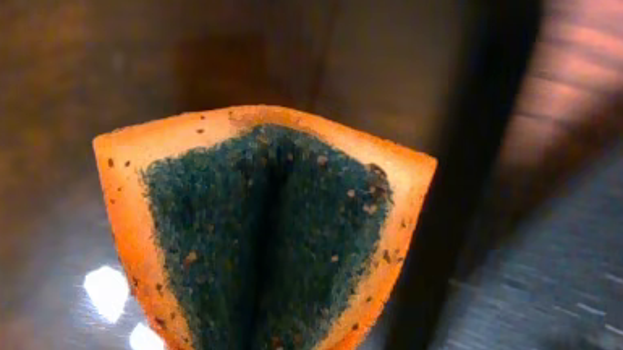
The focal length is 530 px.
[request] what is distance of pixel (x=70, y=98) to the camera
No need to be exact.
[reply] Roughly 17 centimeters.
[request] depth of pixel (x=413, y=64)
No need to be exact.
[reply] I'd say 18 centimeters.
[request] Can you tell how much farther the camera is from pixel (x=497, y=273) than from pixel (x=123, y=188)? No need to be exact.
[reply] By about 12 centimeters.
[request] Which one is more in the foreground, pixel (x=369, y=287) or pixel (x=83, y=73)?
[reply] Pixel (x=369, y=287) is the nearer one.
[request] Estimate how far from the lens pixel (x=38, y=20) is. No need to be exact.
[reply] The camera is 16 centimeters from pixel (x=38, y=20).
